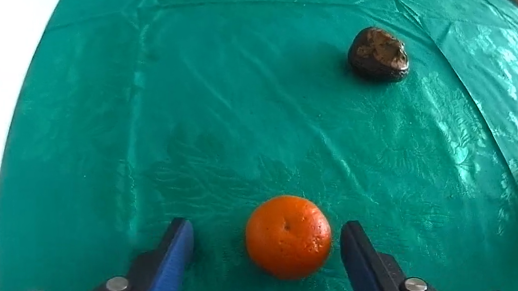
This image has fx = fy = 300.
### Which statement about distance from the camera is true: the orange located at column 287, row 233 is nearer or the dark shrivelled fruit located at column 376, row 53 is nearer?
The orange is nearer.

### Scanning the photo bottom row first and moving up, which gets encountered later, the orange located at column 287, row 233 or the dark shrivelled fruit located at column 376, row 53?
The dark shrivelled fruit.

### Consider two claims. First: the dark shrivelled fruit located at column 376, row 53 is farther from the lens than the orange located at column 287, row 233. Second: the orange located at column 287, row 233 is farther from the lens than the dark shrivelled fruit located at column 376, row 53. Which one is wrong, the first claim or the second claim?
The second claim.

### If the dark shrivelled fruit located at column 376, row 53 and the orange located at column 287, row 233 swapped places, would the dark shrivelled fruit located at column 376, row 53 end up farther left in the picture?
Yes.

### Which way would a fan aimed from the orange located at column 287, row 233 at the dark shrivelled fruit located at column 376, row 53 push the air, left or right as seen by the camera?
Right.

